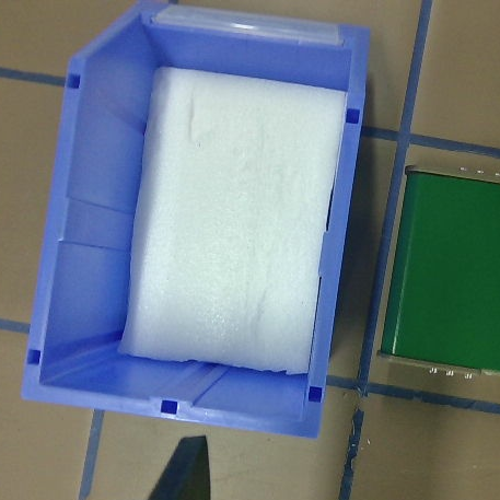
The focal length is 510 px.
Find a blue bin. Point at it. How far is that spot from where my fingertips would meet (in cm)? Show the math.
Where the fingertips would meet: pixel (359, 446), depth ≈ 16.0 cm
Blue bin: pixel (74, 365), depth ≈ 38.0 cm
Ahead = object depth − fingertip depth = 38.0 − 16.0 = 22.0 cm
Right of the fingertips ≈ -19.6 cm
Down from the fingertips ≈ 1.8 cm
Total distance = √(ahead² + right² + down²) = √(22.0² + (-19.6)² + 1.8²) = 29.5 cm
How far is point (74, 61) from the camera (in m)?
0.344
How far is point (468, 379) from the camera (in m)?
0.473
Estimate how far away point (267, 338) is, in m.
0.444
